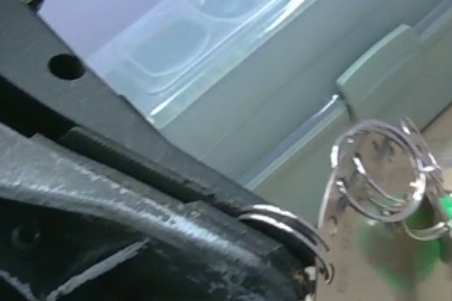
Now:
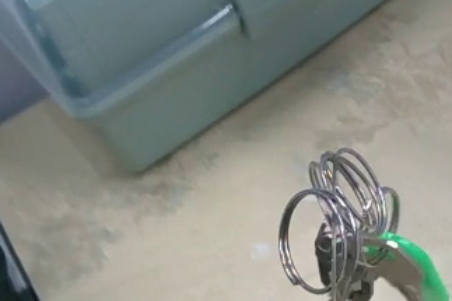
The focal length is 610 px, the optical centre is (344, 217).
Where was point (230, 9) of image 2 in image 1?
[336, 97]
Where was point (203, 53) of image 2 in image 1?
[316, 144]
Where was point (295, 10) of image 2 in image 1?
[401, 88]
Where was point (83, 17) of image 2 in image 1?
[202, 128]
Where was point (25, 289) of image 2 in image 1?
out of view
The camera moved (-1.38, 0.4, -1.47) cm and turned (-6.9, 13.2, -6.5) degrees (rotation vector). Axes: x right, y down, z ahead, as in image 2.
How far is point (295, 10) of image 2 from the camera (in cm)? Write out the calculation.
Same point in image 1: (401, 88)
Lens distortion: small
Without the rotation = (401, 88) rotated by (6.9, -13.2, 6.5) degrees = (279, 8)
Disparity in x = 279 − 295 = -16 px
Pixels from centre = 279 − 344 = -65 px
Depth = (focal length × move right − pixels from centre × move ahead) ÷ disparity = (610 × (-1.38) − (-65) × (-1.47)) ÷ (-16) = (-841.8 − 95.55) ÷ (-16) = -937.35 ÷ (-16) = 58.6 cm
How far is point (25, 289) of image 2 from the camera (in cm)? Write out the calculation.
Same point in image 1: out of view, so can't triangulate
Depth ≈ 54.6 cm
